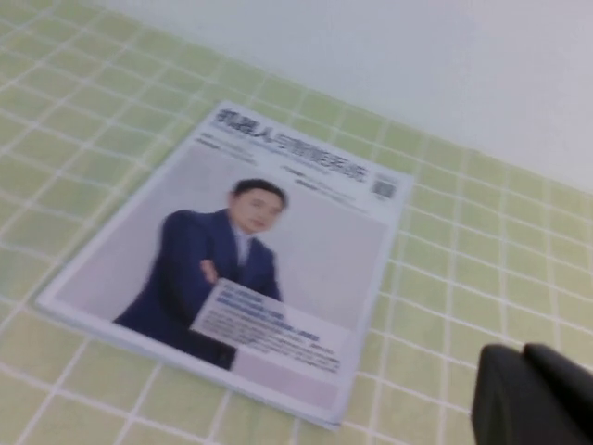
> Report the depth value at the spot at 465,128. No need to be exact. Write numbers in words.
sixty-two centimetres
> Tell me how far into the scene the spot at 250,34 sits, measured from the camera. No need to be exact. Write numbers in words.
sixty-one centimetres
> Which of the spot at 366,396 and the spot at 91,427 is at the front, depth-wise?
the spot at 91,427
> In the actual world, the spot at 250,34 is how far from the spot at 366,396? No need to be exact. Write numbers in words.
forty-one centimetres
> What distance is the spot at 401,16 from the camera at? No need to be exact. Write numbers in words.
fifty-five centimetres
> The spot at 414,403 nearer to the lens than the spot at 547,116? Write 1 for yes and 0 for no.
1
